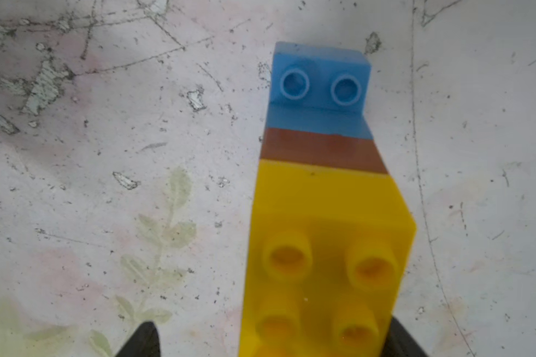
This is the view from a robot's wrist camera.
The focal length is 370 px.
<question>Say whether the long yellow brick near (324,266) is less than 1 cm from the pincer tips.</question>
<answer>No</answer>
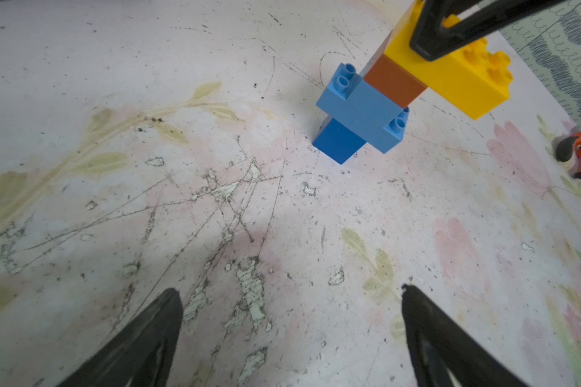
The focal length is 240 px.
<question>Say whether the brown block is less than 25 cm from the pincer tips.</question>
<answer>Yes</answer>
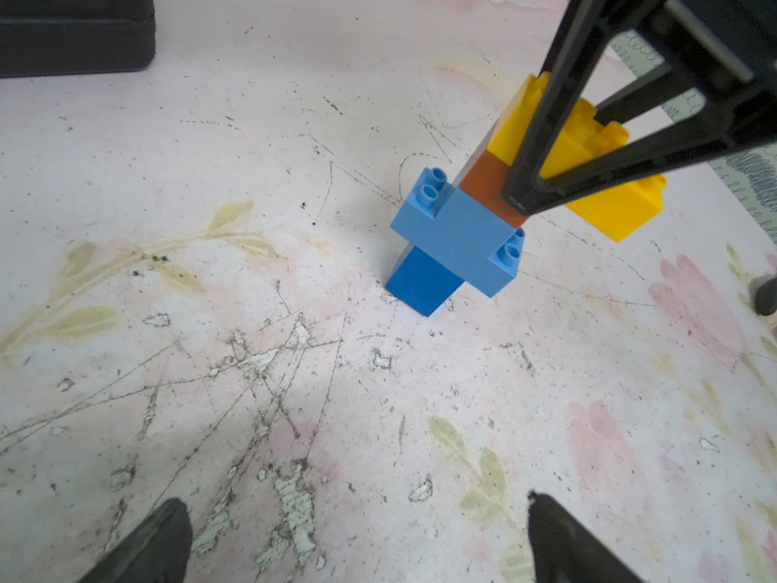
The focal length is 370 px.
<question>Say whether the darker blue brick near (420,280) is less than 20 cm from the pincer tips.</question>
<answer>Yes</answer>
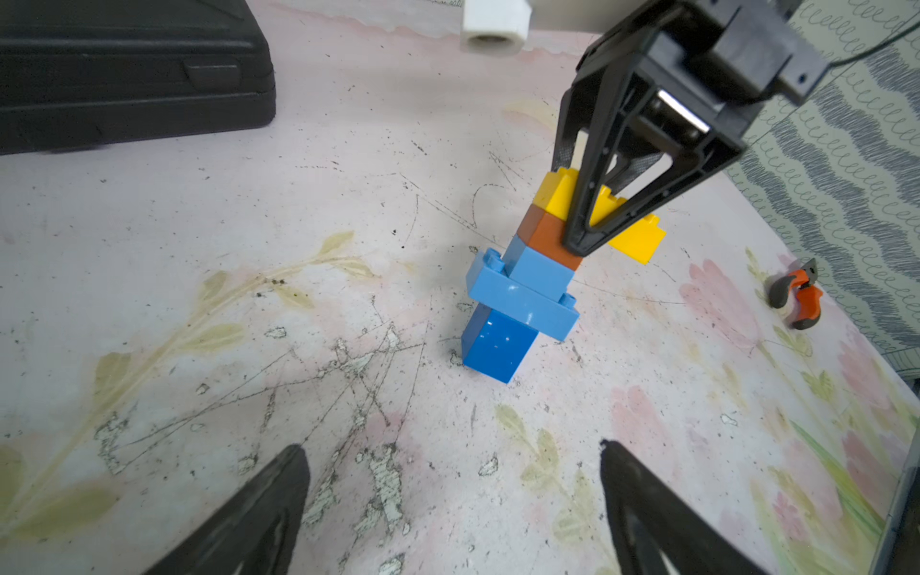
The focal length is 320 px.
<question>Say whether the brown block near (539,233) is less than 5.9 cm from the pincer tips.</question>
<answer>No</answer>
